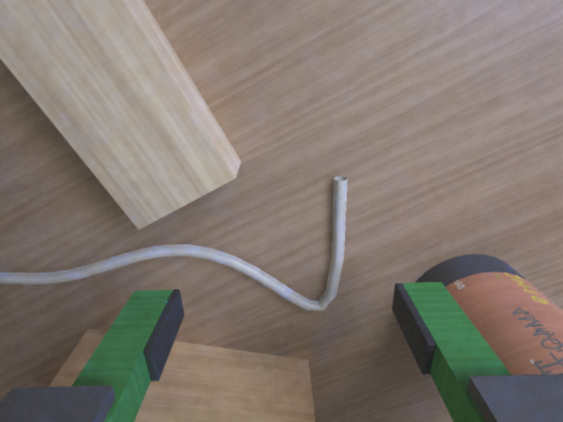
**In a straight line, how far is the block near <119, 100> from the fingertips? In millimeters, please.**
88

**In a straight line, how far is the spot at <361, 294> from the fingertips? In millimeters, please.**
59

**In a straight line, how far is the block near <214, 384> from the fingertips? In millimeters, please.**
71

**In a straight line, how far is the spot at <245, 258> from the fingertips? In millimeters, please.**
40

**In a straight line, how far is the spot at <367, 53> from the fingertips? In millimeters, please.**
95

